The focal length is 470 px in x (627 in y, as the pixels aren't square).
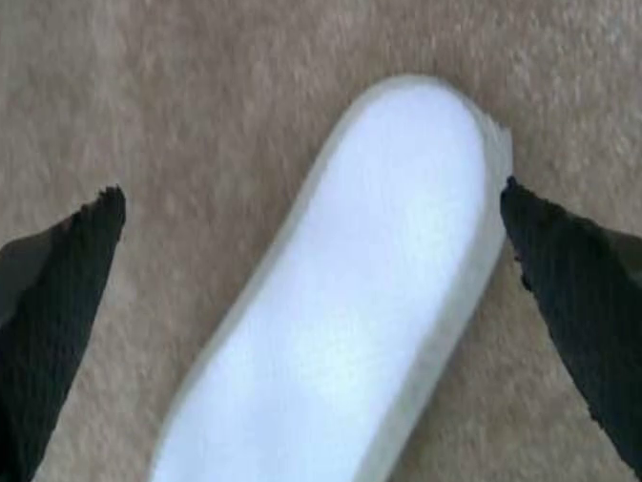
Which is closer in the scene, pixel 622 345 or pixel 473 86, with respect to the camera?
pixel 622 345

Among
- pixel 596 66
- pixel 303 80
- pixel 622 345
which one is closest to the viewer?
pixel 622 345

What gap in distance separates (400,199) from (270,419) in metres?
0.10

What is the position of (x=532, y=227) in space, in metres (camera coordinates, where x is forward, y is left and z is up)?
(0.111, -0.048, 0.002)

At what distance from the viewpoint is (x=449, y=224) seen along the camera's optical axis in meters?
0.20

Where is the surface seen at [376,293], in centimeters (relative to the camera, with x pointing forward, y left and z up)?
(21.3, -2.4, -1.7)

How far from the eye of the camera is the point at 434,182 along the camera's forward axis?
0.669 ft

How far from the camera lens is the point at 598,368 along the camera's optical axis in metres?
0.10

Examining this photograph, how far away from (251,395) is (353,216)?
0.286ft

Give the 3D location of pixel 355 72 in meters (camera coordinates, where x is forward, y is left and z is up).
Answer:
(0.227, -0.017, 0.062)

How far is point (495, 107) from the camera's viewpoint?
210mm

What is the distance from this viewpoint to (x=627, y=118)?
0.642 feet

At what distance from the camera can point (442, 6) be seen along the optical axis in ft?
0.70

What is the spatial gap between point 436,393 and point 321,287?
0.07 m

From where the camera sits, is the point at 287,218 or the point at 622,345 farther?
the point at 287,218

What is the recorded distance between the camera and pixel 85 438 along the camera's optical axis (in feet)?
0.99

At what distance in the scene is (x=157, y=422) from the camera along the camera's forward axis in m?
0.28

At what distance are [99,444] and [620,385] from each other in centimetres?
30.0

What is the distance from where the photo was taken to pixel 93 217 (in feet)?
0.34

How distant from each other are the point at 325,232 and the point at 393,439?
7.7cm

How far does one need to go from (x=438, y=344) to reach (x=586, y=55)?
0.11 meters

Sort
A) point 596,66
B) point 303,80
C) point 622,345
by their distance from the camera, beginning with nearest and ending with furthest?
point 622,345
point 596,66
point 303,80

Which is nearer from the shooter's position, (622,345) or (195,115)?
(622,345)
